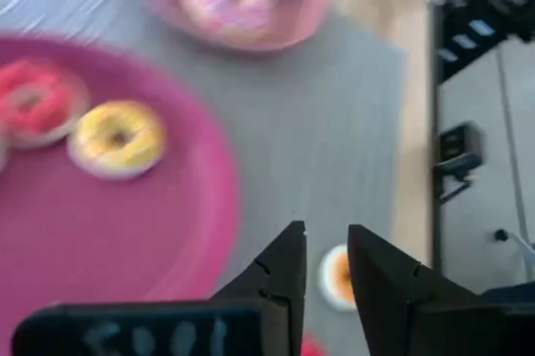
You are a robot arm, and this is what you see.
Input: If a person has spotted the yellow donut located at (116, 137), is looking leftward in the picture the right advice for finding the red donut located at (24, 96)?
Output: yes
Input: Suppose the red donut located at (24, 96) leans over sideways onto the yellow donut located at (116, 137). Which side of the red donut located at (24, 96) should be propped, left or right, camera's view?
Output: right
